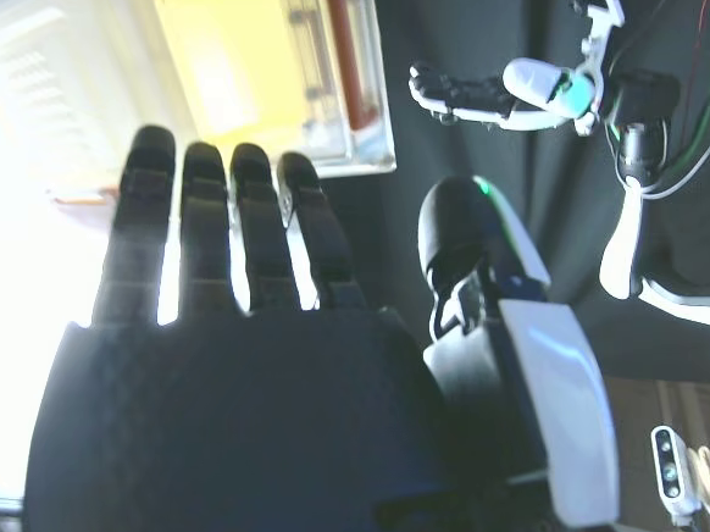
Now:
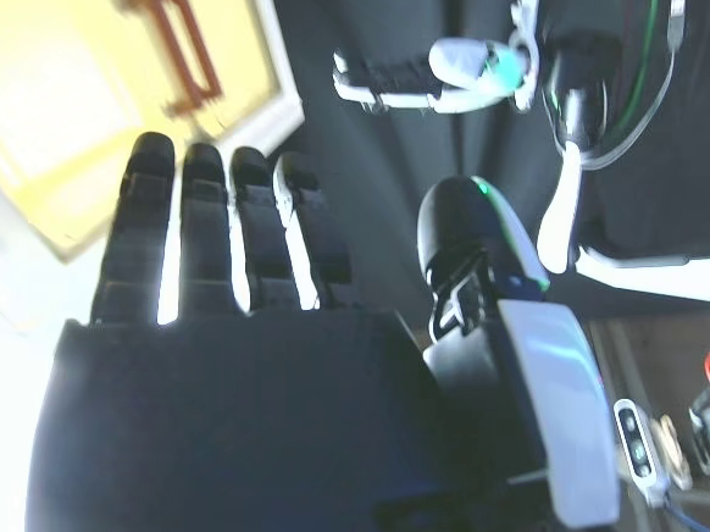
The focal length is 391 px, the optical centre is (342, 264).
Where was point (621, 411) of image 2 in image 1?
[658, 434]
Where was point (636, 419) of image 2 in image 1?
[671, 442]
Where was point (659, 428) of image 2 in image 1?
[695, 456]
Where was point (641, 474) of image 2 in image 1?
[670, 494]
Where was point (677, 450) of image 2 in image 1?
out of view
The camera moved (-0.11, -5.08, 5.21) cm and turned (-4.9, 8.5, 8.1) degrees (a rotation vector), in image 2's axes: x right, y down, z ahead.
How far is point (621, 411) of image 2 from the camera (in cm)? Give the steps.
Same point in image 1: (658, 434)
Lens distortion: too large to triangulate
Depth ≈ 35.7 cm
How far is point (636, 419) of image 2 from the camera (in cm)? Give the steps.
Same point in image 1: (671, 442)
Lens distortion: too large to triangulate
Depth ≈ 34.4 cm
